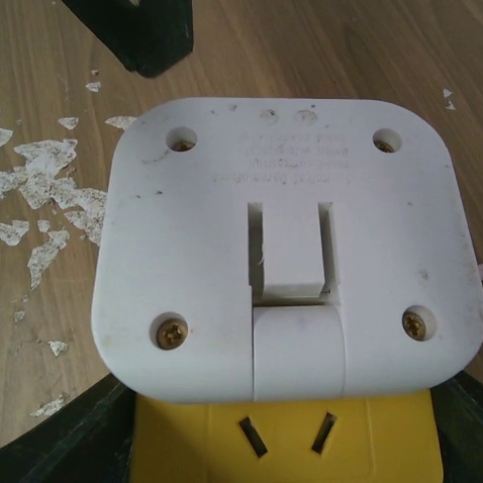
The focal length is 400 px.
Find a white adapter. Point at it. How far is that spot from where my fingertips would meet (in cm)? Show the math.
Where the fingertips would meet: pixel (285, 377), depth ≈ 9.6 cm
White adapter: pixel (287, 246), depth ≈ 6.8 cm
Ahead = object depth - fingertip depth = 6.8 - 9.6 = -2.8 cm
Right of the fingertips ≈ 0.0 cm
Down from the fingertips ≈ -3.2 cm
Straight-line distance = √(ahead² + right² + down²) = √((-2.8)² + 0.0² + (-3.2)²) = 4.3 cm
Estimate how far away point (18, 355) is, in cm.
16.8
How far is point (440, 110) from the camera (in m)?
0.215
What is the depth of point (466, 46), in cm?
23.4
